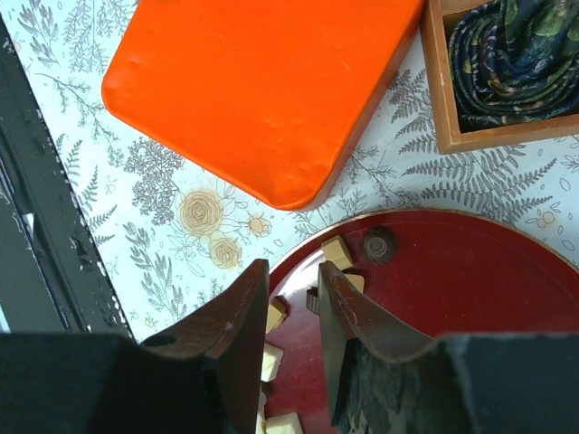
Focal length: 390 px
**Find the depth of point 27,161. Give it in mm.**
About 381mm from the camera.

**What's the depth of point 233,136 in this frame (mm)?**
Close to 273mm.

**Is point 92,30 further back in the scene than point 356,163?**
Yes

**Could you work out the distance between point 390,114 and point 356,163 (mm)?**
roughly 46mm

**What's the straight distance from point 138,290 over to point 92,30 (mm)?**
Estimated: 246mm.

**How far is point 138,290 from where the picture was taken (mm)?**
Roughly 357mm from the viewpoint.

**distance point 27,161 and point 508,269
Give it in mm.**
Approximately 439mm.

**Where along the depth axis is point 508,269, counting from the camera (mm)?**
It's 288mm away.

